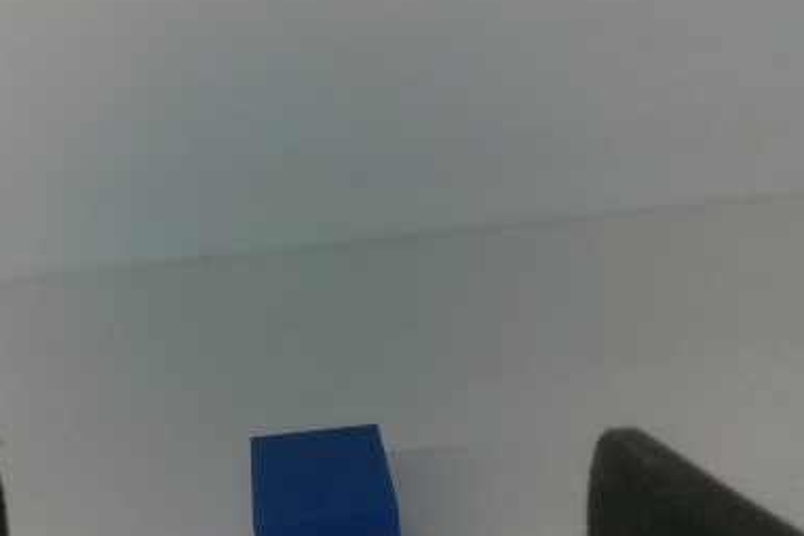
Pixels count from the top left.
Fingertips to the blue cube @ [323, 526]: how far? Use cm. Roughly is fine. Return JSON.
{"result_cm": 21}
